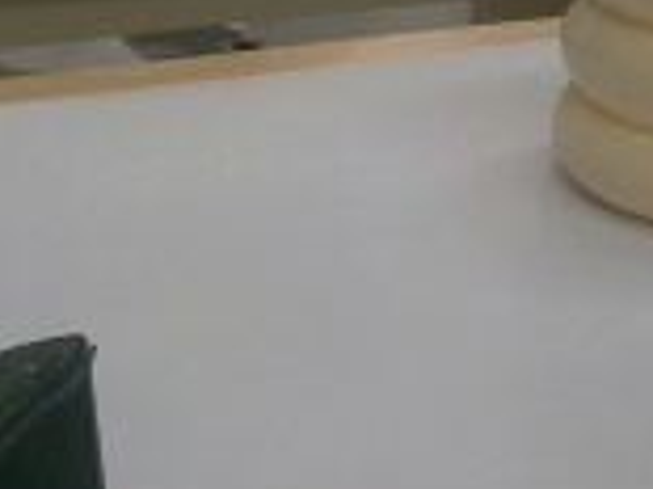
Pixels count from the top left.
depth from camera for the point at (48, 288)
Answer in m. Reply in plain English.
The depth of the point at (48, 288) is 0.283 meters.

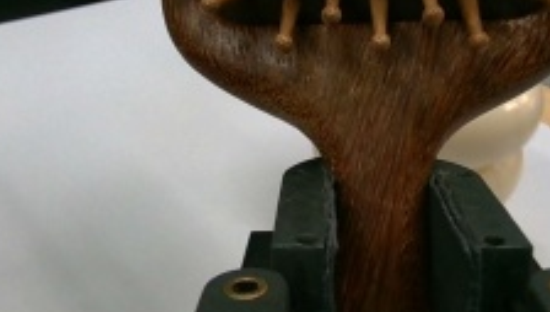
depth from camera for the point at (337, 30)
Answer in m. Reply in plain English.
The depth of the point at (337, 30) is 0.083 meters.

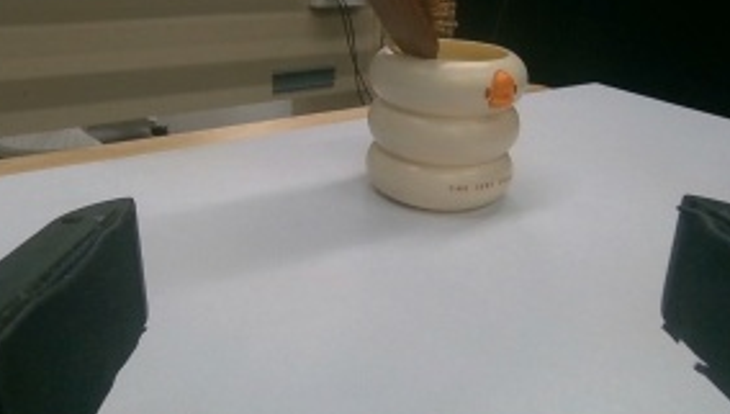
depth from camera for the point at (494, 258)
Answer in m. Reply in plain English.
The depth of the point at (494, 258) is 0.327 meters.

